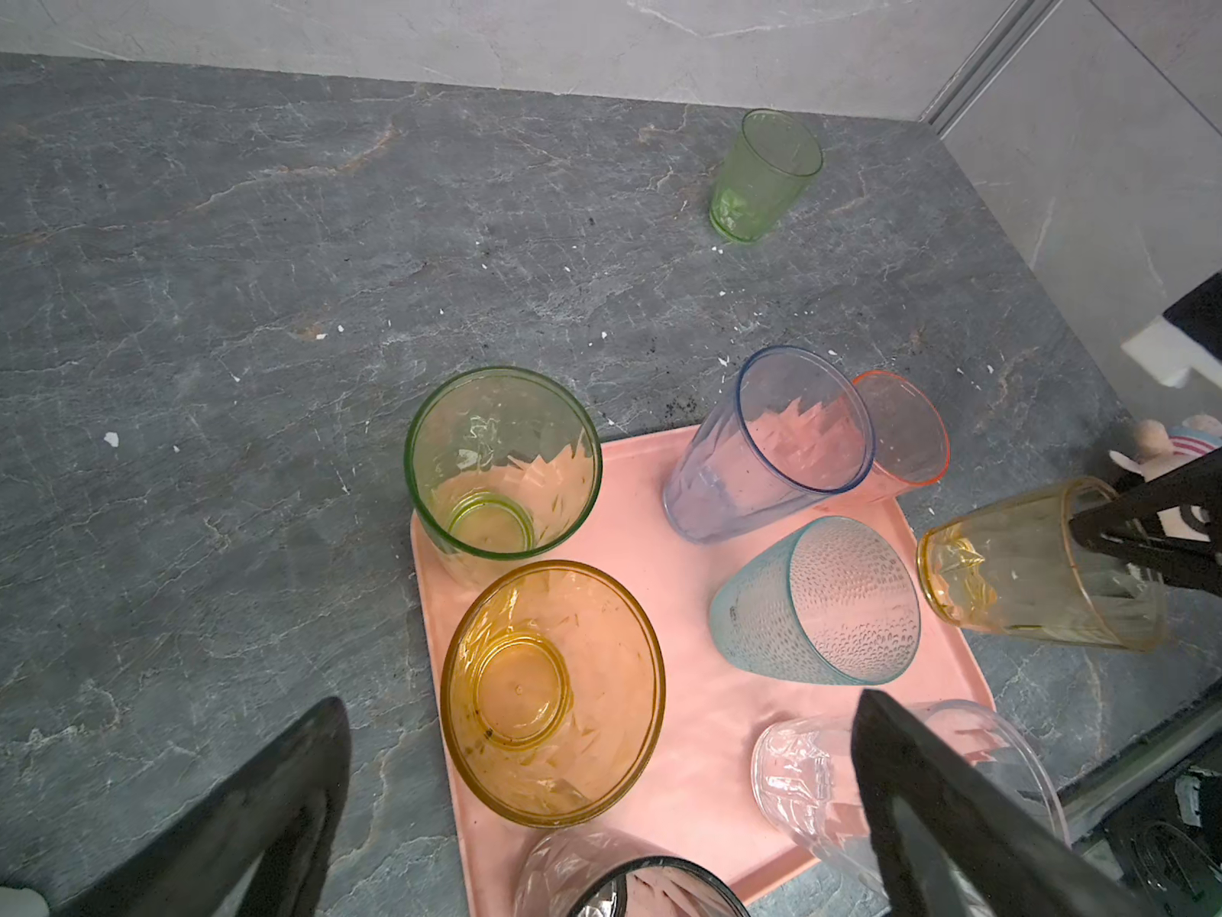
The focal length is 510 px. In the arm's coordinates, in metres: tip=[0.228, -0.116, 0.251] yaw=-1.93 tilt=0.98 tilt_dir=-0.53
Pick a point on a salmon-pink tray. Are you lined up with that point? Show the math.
Salmon-pink tray: at (690, 807)
Where the gripper would land, going straight down: (499, 732)
Offset right in the picture ≈ 0.118 m
Offset up in the picture ≈ -0.038 m
Picture right, in the arm's axes = (cos(yaw), sin(yaw)) = (cos(-1.93), sin(-1.93)) = (-0.352, -0.936)
Picture up, in the arm's axes = (-sin(yaw), cos(yaw)) = (0.936, -0.352)
Move = offset right * picture right + offset up * picture up = 0.118 * (-0.352, -0.936) + (-0.038) * (0.936, -0.352) = (-0.077, -0.097) m
Target = tip + move = (0.228, -0.116) + (-0.077, -0.097) = (0.151, -0.213) m
Distance to move = sqrt((-0.077)^2 + (-0.097)^2) = 0.124 m
Lined up (within 0.02 m)? 0.124 >= 0.02, so no
